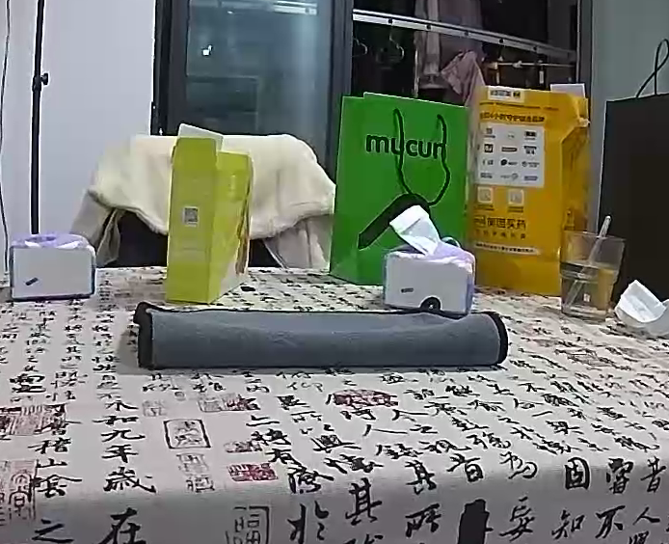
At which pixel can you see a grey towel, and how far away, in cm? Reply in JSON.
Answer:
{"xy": [319, 347], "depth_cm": 53.9}

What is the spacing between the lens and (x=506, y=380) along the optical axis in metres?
0.550

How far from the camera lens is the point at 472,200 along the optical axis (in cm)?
108.6

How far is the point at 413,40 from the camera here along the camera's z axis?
364.5cm

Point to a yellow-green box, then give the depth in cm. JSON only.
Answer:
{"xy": [206, 232], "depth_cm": 77.8}

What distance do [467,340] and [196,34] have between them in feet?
7.055

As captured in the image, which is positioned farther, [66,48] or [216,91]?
[216,91]

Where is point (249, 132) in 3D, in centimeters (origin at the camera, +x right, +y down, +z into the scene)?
(-29.5, -50.6, 255.0)

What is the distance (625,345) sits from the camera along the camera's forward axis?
2.419 feet

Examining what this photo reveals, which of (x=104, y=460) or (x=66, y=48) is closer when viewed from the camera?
(x=104, y=460)

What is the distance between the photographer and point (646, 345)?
745 mm

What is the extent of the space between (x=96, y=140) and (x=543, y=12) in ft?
10.111

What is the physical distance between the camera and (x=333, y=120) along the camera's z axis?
2591mm

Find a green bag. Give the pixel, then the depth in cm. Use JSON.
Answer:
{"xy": [399, 185], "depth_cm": 101.9}

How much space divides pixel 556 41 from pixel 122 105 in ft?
9.210

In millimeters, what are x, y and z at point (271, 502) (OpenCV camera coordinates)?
(-29, 108, 326)

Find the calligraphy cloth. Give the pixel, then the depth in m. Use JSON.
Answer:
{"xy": [177, 480], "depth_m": 0.322}

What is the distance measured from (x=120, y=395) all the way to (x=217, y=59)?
7.277 feet

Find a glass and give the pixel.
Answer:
[590,274]

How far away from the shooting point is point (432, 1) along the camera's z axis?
368.2cm

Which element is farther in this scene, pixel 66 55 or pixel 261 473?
pixel 66 55

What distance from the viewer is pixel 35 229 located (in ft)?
6.652
